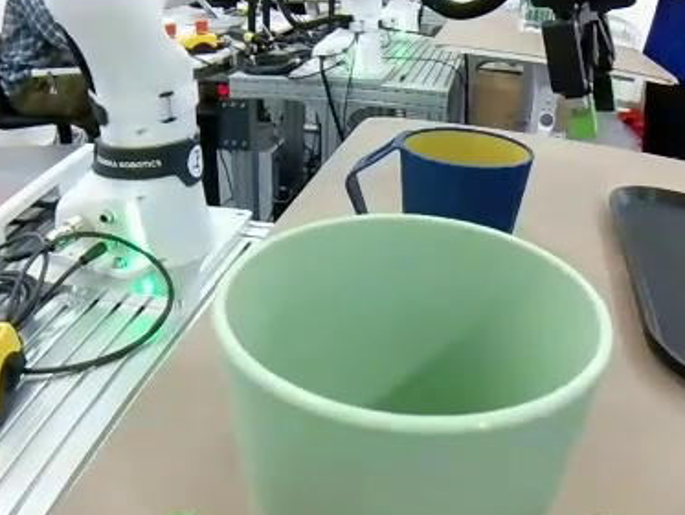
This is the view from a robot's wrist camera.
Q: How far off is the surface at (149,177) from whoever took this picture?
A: 0.706 metres
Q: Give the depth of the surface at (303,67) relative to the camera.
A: 1.844 metres
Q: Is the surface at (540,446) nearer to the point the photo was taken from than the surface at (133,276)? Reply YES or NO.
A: YES
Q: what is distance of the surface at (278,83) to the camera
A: 1.754 metres
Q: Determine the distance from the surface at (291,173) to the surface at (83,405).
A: 1.785 metres
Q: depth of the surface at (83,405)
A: 0.562 metres
